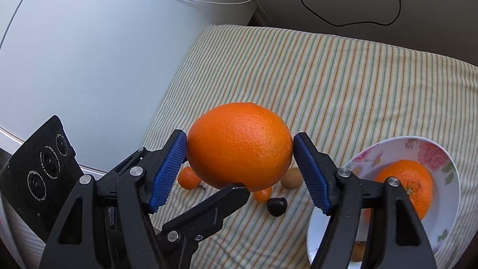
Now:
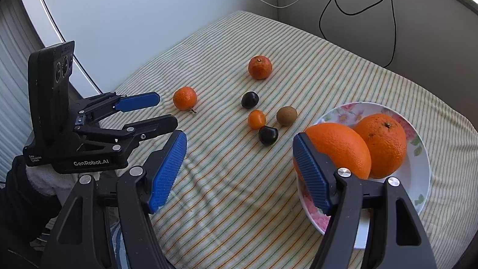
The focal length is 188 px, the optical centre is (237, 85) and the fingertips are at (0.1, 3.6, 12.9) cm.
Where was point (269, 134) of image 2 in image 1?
[279, 209]
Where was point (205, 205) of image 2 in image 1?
out of view
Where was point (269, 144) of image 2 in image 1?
[281, 214]
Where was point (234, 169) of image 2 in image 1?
[256, 239]
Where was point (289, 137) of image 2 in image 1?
[300, 198]
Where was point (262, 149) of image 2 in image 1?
[276, 218]
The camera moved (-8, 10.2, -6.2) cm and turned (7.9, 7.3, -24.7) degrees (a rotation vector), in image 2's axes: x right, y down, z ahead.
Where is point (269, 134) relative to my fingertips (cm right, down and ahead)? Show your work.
In image 1: (279, 209)
Lens distortion: too large to triangulate
Estimated depth ~ 20.8 cm
Right of the camera ~ 3.7 cm
Down from the camera ~ 5.7 cm
From the fingertips = (right, down, depth) - fingertips = (3.7, 5.7, 20.8) - (0.1, 3.6, 12.9) = (3.6, 2.1, 7.9) cm
Is that point where the fingertips would close? no
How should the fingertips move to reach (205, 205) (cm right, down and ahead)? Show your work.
In image 1: out of view, so can't triangulate
Estimated depth ~ 17.4 cm
Right of the camera ~ -3.6 cm
Down from the camera ~ 13.2 cm
From the fingertips = (right, down, depth) - fingertips = (-3.6, 13.2, 17.4) - (0.1, 3.6, 12.9) = (-3.7, 9.6, 4.5) cm
Is that point where the fingertips would close? no
